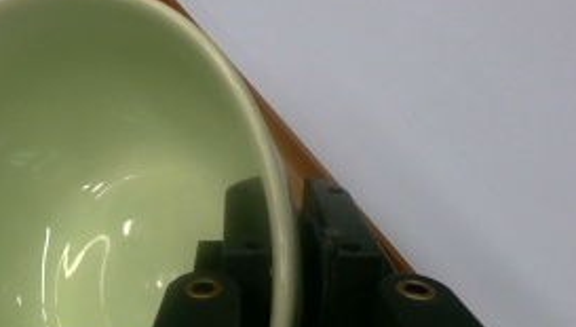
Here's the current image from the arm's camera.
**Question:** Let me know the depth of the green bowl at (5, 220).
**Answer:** about 0.156 m

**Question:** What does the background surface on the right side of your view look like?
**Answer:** A plain, pale greyish-white surface

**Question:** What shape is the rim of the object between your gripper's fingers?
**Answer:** Curved, like part of a circle

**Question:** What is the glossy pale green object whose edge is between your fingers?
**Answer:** It is a bowl.

